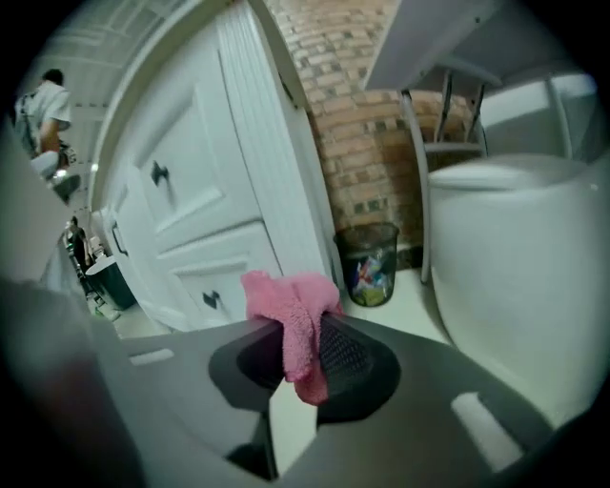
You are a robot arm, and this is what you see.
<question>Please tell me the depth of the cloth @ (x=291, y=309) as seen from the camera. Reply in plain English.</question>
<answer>Depth: 0.091 m.</answer>
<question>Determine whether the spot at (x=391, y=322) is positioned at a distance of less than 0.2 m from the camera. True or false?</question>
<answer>false</answer>
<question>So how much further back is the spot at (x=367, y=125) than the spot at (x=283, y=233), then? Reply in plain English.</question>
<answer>It's 0.284 m deeper.</answer>
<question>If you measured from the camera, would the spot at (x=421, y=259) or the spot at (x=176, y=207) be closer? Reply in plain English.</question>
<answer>It looks like the spot at (x=176, y=207) is nearer.</answer>
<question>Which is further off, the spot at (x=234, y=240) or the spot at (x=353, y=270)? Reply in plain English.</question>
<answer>It's the spot at (x=353, y=270).</answer>
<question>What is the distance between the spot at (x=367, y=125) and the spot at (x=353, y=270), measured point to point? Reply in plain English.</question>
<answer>The distance is about 0.581 m.</answer>
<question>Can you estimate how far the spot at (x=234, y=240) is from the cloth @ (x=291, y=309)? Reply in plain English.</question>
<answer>Roughly 0.117 m.</answer>
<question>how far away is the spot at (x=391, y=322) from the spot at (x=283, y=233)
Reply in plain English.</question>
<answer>Roughly 0.567 m.</answer>
